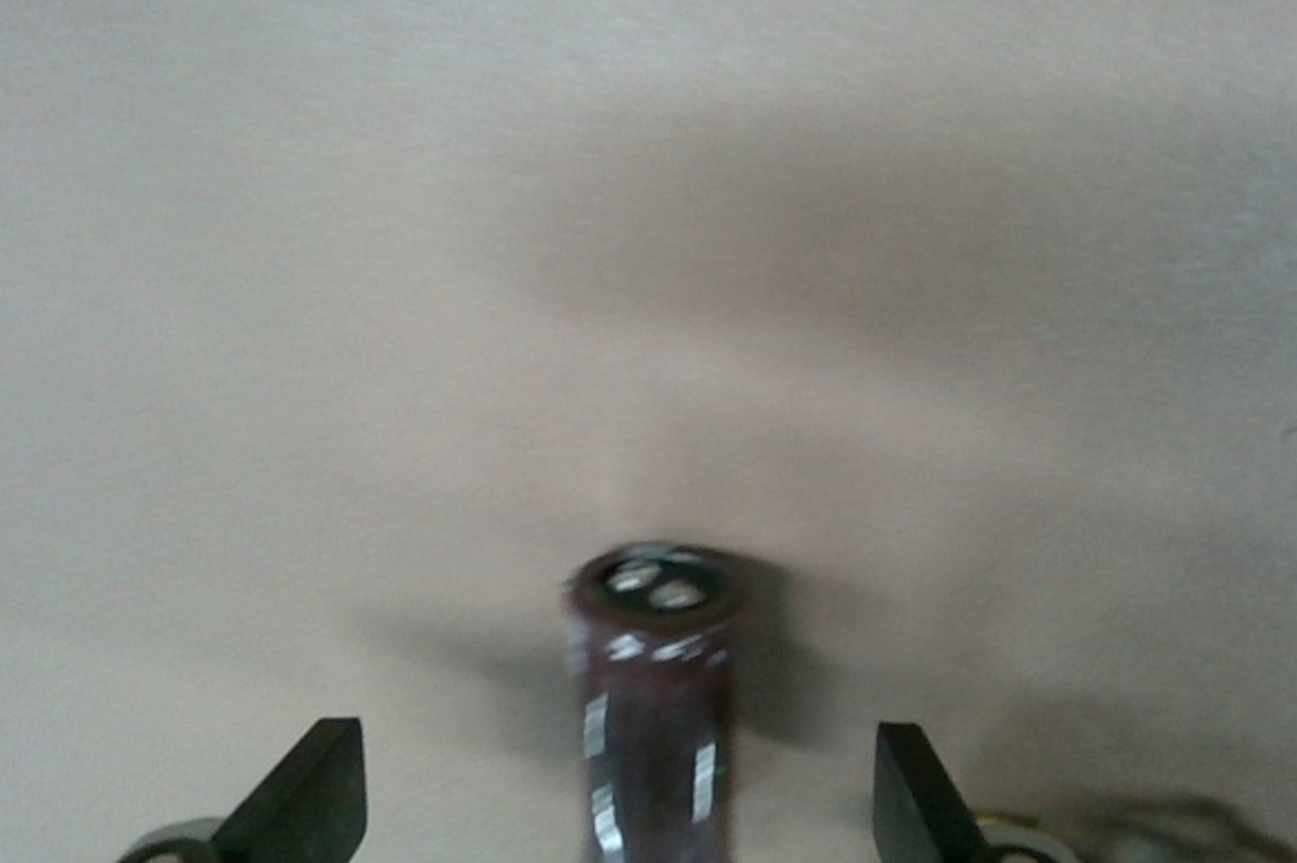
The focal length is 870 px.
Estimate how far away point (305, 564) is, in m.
0.171
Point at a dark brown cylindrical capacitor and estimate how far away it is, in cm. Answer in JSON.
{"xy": [654, 609], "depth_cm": 13.7}
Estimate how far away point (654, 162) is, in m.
0.135
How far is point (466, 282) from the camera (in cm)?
14.7
